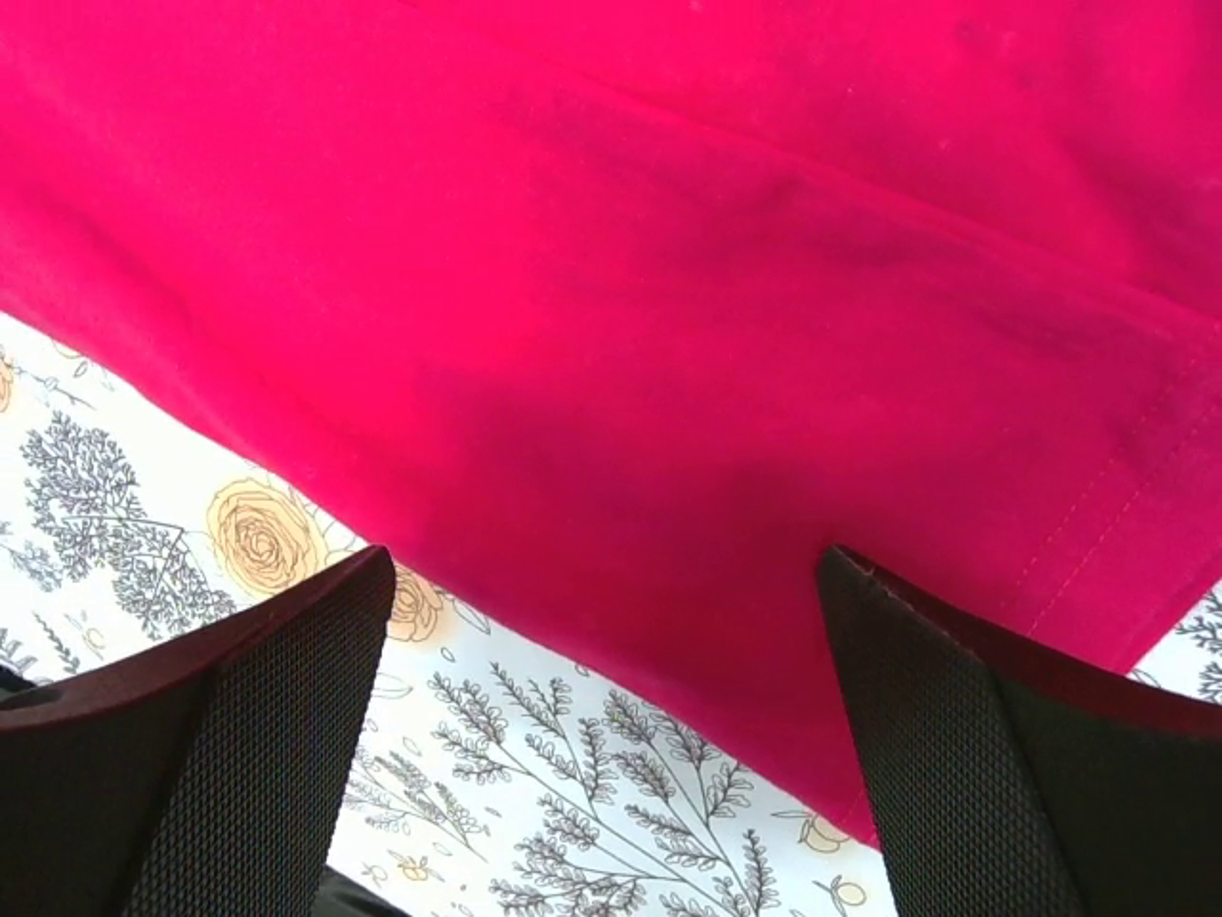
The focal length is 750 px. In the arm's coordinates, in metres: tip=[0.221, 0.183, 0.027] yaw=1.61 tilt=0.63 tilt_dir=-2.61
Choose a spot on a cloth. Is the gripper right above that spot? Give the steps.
Cloth: pixel (634, 304)
Going straight down, the gripper lands at: (628, 534)
Gap right in the image ≈ 0.001 m
Gap up in the image ≈ 0.048 m
Image right, in the arm's axes = (cos(yaw), sin(yaw)) = (cos(1.61), sin(1.61)) = (-0.039, 0.999)
Image up, in the arm's axes = (-sin(yaw), cos(yaw)) = (-0.999, -0.039)
Move = gap right · image right + gap up · image up = 0.001 · (-0.039, 0.999) + 0.048 · (-0.999, -0.039) = (-0.048, -0.001) m
Target = tip + move = (0.221, 0.183) + (-0.048, -0.001) = (0.173, 0.182) m
Length of the move = √((-0.048)² + (-0.001)²) = 0.048 m
Lined up (within 0.02 m)? 0.048 ≥ 0.02, so no
